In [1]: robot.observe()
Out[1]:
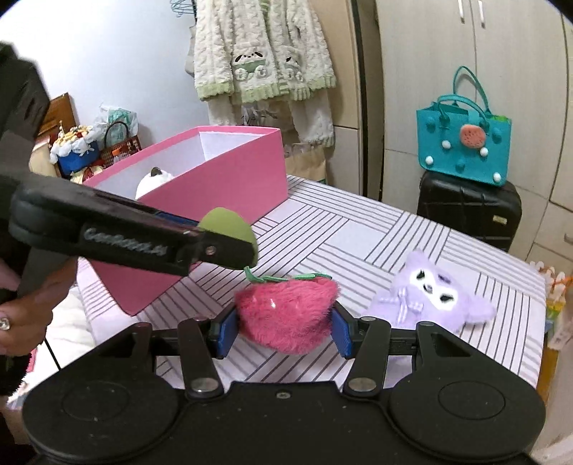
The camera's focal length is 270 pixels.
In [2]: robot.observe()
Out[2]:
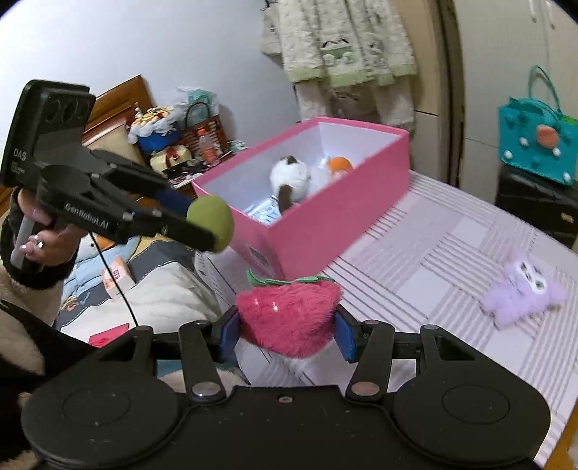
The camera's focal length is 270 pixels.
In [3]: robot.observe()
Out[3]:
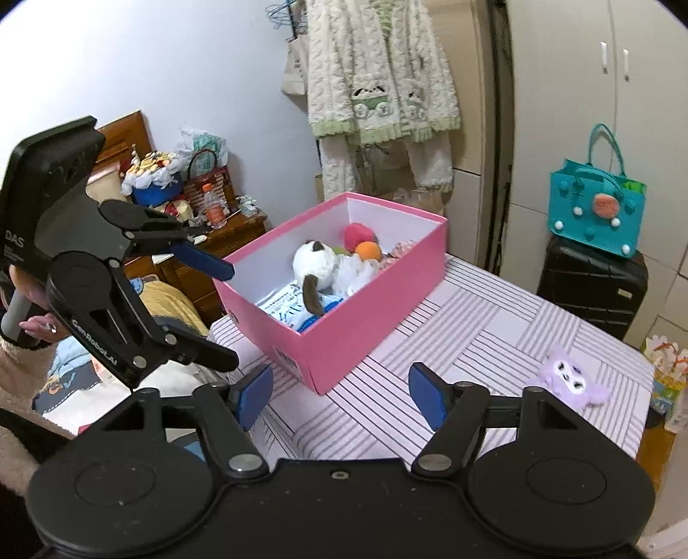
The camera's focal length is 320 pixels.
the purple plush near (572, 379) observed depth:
27 centimeters
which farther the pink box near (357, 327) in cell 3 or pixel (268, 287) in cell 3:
pixel (268, 287) in cell 3
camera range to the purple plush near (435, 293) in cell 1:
18 centimeters
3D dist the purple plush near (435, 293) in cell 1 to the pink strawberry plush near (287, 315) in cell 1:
13 centimeters
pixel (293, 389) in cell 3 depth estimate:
37 centimeters
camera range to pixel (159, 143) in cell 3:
106 centimeters
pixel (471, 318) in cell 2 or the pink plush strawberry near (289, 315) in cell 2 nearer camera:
the pink plush strawberry near (289, 315) in cell 2
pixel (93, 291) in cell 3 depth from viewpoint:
13 centimeters
